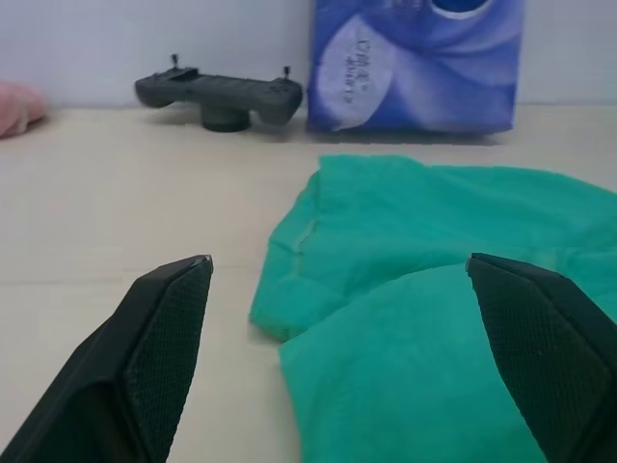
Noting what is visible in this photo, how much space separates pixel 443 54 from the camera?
415 mm

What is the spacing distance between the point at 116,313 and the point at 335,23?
41.9 cm

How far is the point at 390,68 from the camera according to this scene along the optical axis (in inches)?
16.37

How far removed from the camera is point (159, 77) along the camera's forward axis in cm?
45.9

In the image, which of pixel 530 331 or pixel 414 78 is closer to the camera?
pixel 530 331

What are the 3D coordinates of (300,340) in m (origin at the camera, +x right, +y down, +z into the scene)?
(-0.003, 0.046, 0.161)

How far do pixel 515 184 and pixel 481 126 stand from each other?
15.0cm

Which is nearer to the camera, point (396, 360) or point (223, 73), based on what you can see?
point (396, 360)

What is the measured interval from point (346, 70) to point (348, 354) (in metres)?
0.350

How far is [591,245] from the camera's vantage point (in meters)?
0.238

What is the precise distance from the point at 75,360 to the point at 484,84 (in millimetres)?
474

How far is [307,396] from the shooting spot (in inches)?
5.50

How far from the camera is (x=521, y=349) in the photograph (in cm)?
7.9

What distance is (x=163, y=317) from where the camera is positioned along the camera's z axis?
2.80 inches

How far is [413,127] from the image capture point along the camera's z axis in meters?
0.446

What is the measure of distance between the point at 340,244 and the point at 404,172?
12.2 cm

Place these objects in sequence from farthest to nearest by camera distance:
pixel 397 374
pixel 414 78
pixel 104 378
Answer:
pixel 414 78 > pixel 397 374 > pixel 104 378

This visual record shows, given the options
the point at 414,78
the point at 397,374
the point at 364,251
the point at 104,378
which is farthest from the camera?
the point at 414,78

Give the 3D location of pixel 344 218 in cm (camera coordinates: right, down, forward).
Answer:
(2.8, -1.1, 29.3)

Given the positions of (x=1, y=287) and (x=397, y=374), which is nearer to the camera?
(x=397, y=374)

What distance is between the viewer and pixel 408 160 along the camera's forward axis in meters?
0.329

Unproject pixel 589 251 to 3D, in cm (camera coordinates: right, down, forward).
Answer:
(16.3, 1.1, 21.7)

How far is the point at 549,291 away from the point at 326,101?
0.385 meters
